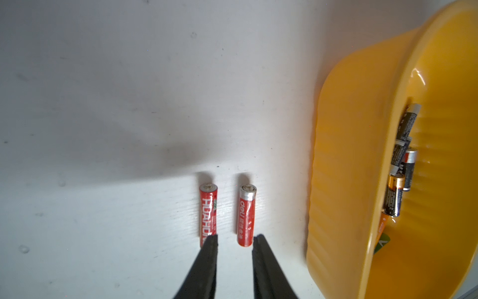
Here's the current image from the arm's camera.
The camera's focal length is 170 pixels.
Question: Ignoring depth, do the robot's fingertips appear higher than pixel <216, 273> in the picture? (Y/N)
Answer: Y

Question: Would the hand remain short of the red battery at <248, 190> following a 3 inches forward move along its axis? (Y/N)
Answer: N

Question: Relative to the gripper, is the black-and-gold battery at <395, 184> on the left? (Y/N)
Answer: N

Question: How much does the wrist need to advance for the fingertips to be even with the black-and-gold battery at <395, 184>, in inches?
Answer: 3.4

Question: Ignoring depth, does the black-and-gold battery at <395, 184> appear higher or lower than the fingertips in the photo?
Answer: higher

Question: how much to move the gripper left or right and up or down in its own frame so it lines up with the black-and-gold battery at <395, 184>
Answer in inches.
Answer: 7.0 to the right / 1.2 down

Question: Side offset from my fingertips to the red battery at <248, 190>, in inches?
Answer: 0.3 to the right

